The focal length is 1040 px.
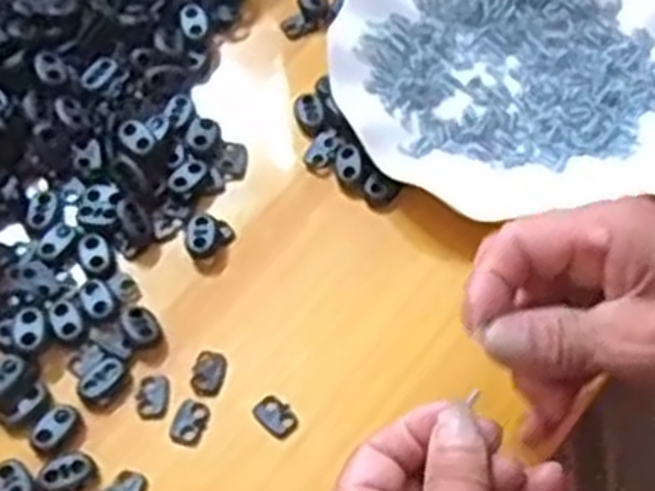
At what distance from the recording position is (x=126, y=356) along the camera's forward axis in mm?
453

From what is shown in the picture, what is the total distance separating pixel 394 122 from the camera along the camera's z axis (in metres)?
0.49

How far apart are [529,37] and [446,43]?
4.2 cm

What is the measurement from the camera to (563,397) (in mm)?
366

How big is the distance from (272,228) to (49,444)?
0.13 metres

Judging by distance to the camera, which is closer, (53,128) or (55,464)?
(55,464)

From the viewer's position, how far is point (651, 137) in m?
0.48

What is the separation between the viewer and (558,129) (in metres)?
0.49

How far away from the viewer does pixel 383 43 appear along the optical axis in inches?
20.20

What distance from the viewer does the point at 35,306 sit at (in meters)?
0.46

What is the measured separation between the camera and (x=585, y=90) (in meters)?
0.50

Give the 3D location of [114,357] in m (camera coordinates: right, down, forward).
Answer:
(-0.086, 0.047, 0.452)

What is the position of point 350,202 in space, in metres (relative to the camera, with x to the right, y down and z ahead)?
(0.012, -0.019, 0.489)

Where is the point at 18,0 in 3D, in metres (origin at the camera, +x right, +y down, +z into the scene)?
(-0.142, -0.114, 0.534)

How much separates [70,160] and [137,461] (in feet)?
0.49

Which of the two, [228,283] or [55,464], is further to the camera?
[228,283]

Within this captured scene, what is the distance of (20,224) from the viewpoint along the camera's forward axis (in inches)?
19.36

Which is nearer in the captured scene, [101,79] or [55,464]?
[55,464]

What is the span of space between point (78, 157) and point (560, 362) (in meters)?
0.25

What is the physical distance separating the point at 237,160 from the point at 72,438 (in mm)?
149

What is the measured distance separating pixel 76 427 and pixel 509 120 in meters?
0.24
